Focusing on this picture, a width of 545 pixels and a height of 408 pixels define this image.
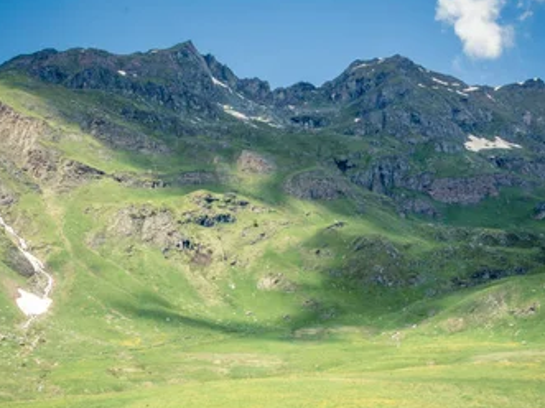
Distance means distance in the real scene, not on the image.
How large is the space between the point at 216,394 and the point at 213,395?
130 cm

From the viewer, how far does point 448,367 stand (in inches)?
2968

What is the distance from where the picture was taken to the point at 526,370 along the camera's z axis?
64.7 metres

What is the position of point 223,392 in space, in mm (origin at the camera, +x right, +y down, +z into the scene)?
(-6628, 25422, 60769)

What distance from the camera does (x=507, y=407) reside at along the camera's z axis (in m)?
45.1

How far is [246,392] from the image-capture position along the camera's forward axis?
195 feet

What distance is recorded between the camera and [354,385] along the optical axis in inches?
2368

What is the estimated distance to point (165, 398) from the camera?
5947 cm

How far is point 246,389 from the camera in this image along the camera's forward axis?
205 ft

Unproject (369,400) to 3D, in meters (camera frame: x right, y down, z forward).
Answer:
(10.56, 21.66, 49.66)

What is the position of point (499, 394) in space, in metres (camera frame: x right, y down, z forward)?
(25.22, 21.36, 50.78)

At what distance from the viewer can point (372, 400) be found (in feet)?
163

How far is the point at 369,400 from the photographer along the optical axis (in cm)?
4966
